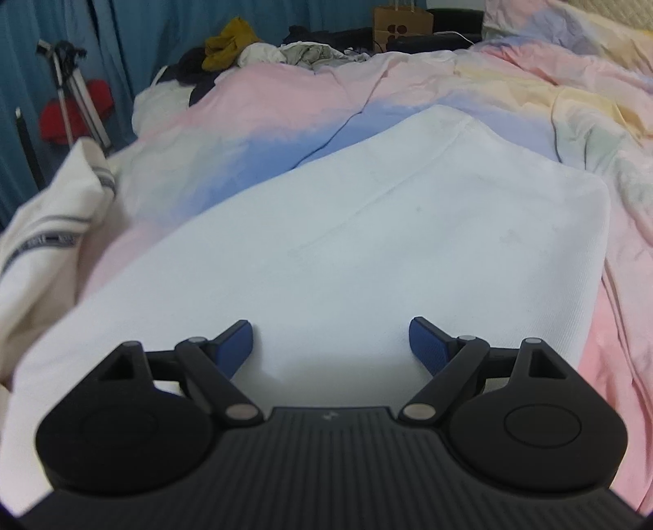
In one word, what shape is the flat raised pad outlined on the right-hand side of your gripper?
Round

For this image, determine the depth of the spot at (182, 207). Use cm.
26.8

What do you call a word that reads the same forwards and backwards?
A palindrome

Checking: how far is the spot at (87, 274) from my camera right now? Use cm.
21.9

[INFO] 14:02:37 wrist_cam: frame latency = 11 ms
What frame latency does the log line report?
The log line reports a frame latency of 11 ms.

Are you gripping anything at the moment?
No, the gripper's fingers are apart with nothing held between them.

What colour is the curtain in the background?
The curtain is blue.

